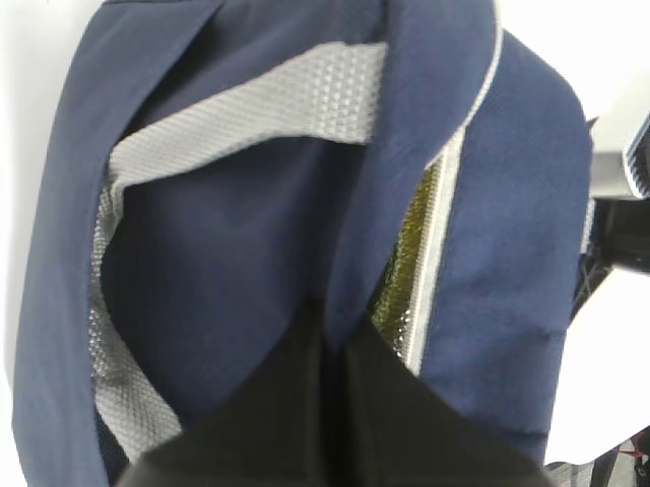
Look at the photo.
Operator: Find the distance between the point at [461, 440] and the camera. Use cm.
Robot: Roughly 6.4 cm from the viewpoint.
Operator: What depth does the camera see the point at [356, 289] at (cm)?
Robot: Approximately 9.8 cm.
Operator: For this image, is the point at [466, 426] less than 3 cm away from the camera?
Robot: no
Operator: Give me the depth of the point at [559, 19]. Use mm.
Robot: That's 428 mm.
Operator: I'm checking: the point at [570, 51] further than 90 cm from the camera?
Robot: no
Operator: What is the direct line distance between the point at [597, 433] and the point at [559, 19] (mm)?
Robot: Best guess: 399 mm.
